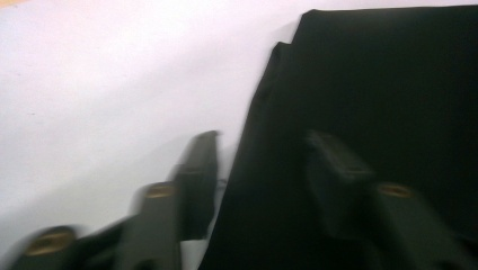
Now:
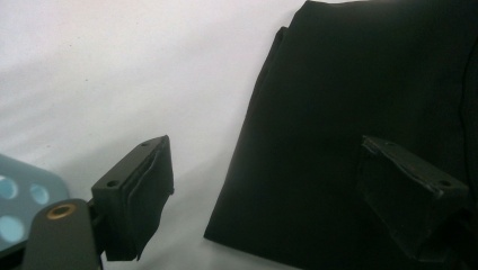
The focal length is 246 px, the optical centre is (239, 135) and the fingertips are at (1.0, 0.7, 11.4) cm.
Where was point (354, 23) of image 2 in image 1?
[358, 31]
